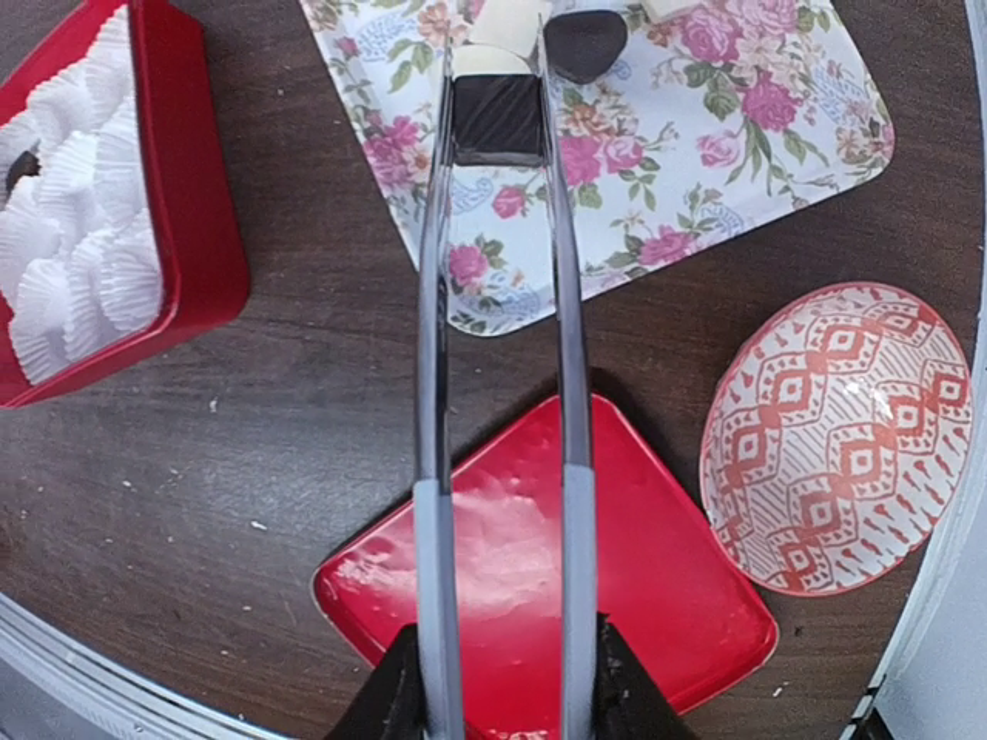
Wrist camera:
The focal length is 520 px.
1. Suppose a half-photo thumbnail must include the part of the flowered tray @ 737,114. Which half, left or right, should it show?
right
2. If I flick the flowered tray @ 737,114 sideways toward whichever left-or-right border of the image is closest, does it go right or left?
right
